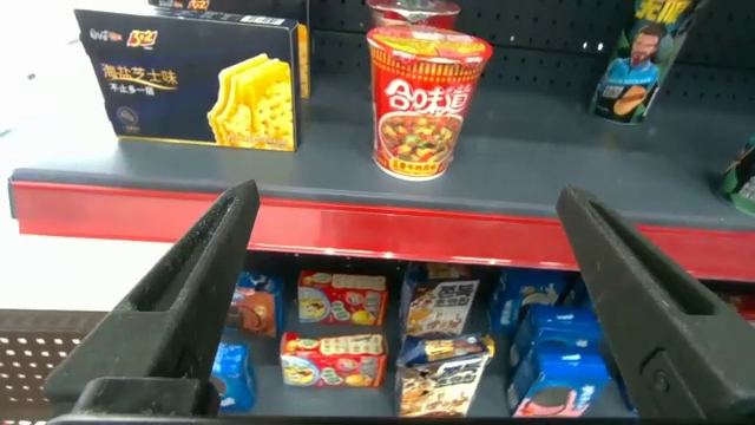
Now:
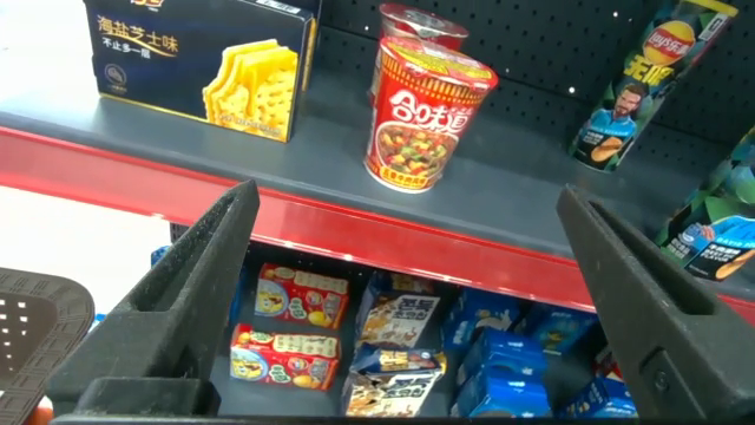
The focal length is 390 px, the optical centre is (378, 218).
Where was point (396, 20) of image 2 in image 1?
[384, 10]
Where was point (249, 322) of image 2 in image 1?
[295, 330]
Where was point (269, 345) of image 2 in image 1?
[316, 349]
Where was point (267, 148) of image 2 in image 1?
[276, 160]
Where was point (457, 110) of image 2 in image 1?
[454, 89]
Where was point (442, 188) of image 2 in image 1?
[457, 170]
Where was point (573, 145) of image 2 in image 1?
[593, 102]
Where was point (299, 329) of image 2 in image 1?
[344, 331]
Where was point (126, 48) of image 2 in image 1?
[132, 90]
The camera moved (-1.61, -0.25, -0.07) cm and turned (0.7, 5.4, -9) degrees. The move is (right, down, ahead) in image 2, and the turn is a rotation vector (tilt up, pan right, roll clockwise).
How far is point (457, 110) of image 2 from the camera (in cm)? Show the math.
In image 1: (454, 89)
Lens distortion: small
Without the rotation = (454, 89) rotated by (-0.7, -5.4, 9) degrees = (435, 107)
Disparity in x = 435 - 457 = -22 px
Pixels from centre = 435 - 378 = 57 px
Depth = (focal length × move right - pixels from centre × move ahead) / disparity = (390 × (-1.61) - 57 × (-0.07)) / (-22) = (-627.9 - (-3.99)) / (-22) = -623.91 / (-22) = 28.4 cm
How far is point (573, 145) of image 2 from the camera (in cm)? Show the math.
In image 1: (593, 102)
Lens distortion: small
Without the rotation = (593, 102) rotated by (-0.7, -5.4, 9) degrees = (561, 143)
Disparity in x = 561 - 573 = -12 px
Pixels from centre = 561 - 378 = 183 px
Depth = (focal length × move right - pixels from centre × move ahead) / disparity = (390 × (-1.61) - 183 × (-0.07)) / (-12) = (-627.9 - (-12.81)) / (-12) = -615.09 / (-12) = 51.3 cm
